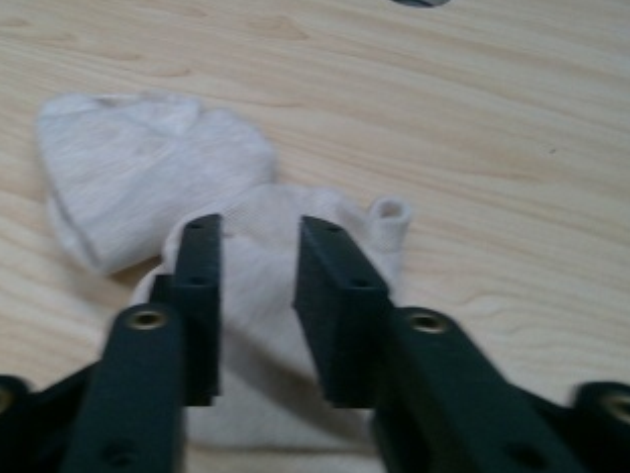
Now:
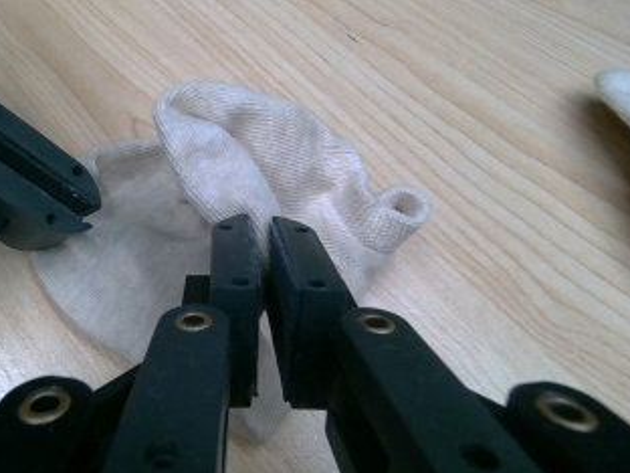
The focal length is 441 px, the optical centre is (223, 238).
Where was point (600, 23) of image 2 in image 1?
[105, 48]
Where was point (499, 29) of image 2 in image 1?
[11, 80]
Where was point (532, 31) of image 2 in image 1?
[41, 73]
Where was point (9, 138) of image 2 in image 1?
moved
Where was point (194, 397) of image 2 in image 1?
on the gripper
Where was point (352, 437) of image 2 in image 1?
on the gripper
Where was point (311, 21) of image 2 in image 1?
out of view
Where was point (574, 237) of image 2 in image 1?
[19, 250]
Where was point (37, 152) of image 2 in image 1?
moved
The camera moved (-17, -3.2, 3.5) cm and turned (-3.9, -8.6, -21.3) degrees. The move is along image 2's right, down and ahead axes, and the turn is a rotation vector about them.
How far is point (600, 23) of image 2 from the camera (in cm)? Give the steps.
Same point in image 1: (105, 48)
Lens distortion: small
Corrected for the turn = (105, 48) rotated by (3.9, 8.6, 21.3) degrees = (253, -3)
Shift in x = 253 - 600 = -347 px
Pixels from centre = 253 - 223 = 30 px
Depth = (focal length × move right - pixels from centre × move ahead) / shift = (441 × (-17) - 30 × 3.5) / (-347) = (-7497 - 105) / (-347) = -7602 / (-347) = 21.9 cm
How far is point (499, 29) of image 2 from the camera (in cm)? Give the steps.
Same point in image 1: (11, 80)
Lens distortion: small
Corrected for the turn = (11, 80) rotated by (3.9, 8.6, 21.3) degrees = (155, 0)
Shift in x = 155 - 499 = -344 px
Pixels from centre = 155 - 223 = -68 px
Depth = (focal length × move right - pixels from centre × move ahead) / shift = (441 × (-17) - (-68) × 3.5) / (-344) = (-7497 - (-238)) / (-344) = -7259 / (-344) = 21.1 cm
